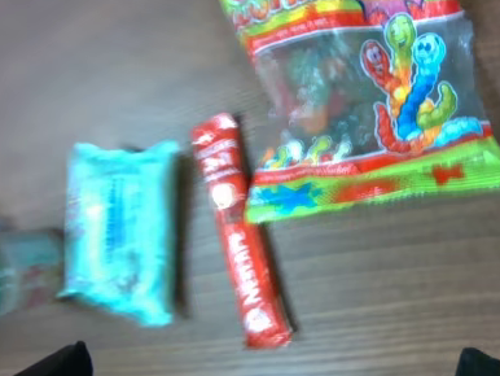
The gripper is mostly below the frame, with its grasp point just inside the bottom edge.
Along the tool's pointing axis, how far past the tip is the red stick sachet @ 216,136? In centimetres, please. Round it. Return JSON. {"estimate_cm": 20}
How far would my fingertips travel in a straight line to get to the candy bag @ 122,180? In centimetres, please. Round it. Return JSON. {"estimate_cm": 22}
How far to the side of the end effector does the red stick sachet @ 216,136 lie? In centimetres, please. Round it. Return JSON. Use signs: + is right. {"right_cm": -4}
